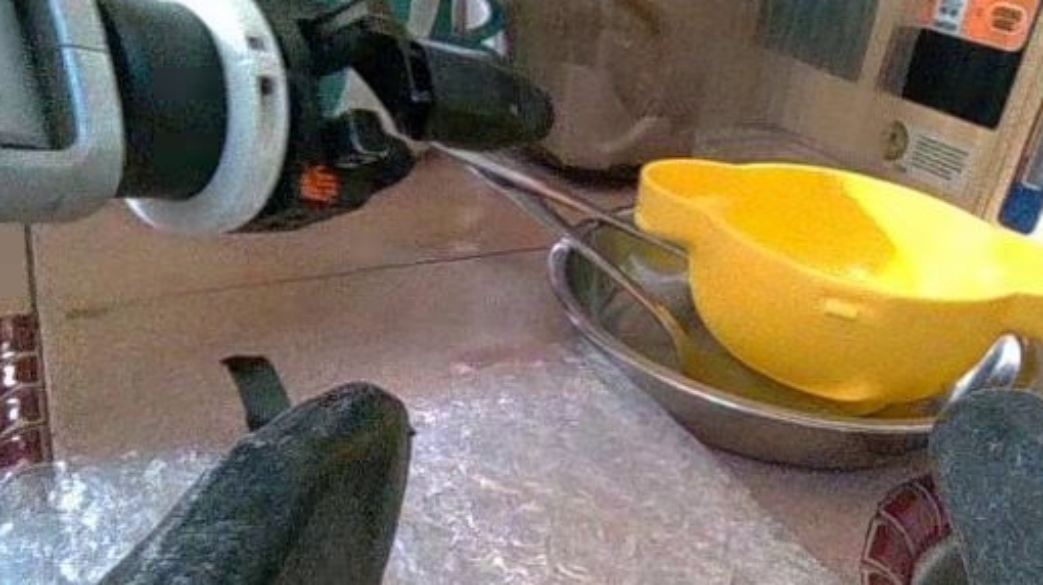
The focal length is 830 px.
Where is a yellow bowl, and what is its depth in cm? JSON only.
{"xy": [853, 287], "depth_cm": 23.0}
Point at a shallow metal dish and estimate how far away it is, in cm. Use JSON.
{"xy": [819, 436], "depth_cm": 22.9}
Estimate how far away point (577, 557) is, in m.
0.18
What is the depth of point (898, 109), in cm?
39.9
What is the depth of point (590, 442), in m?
0.22
